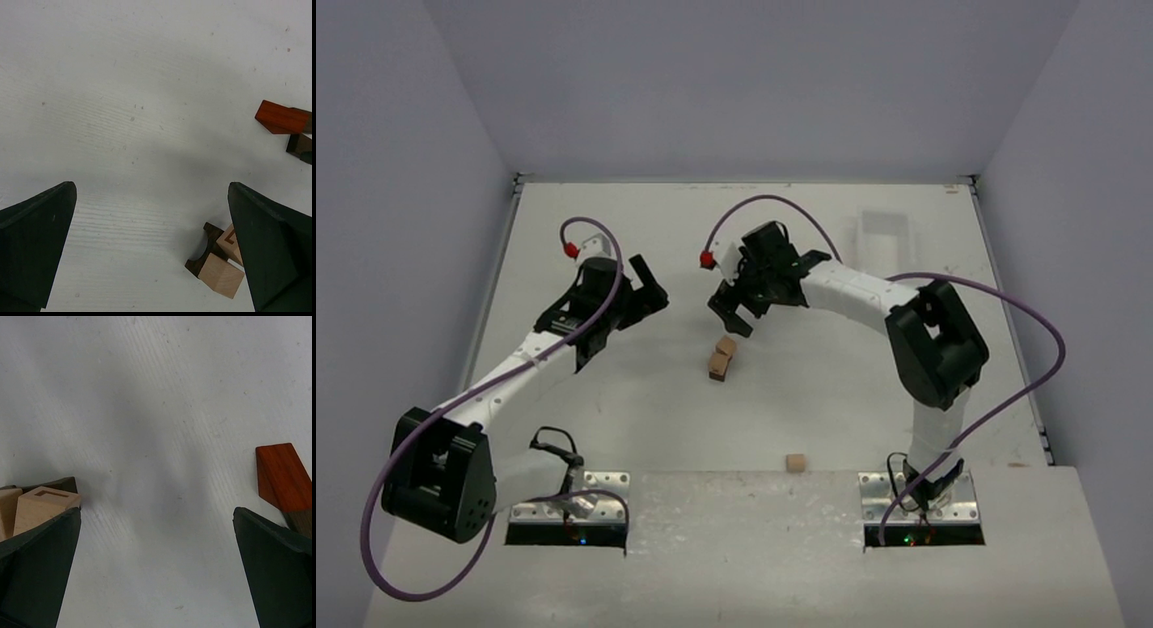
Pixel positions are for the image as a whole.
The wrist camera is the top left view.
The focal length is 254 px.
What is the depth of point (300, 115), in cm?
31.9
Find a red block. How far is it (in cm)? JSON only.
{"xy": [285, 118], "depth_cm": 32.2}
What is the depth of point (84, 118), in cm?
24.3
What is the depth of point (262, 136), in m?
0.343
